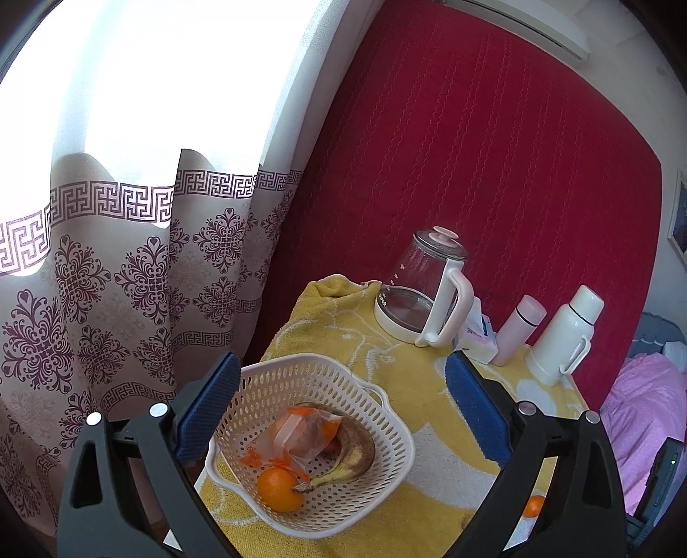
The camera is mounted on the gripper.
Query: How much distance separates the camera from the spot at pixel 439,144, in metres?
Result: 0.774 metres.
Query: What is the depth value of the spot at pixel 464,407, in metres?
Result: 0.088 metres.
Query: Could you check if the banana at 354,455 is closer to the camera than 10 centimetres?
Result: No.
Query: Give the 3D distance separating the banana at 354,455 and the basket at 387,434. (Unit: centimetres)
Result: 5.4 centimetres.
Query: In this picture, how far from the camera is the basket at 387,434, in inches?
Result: 9.3 inches.
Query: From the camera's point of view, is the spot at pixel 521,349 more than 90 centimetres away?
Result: No.
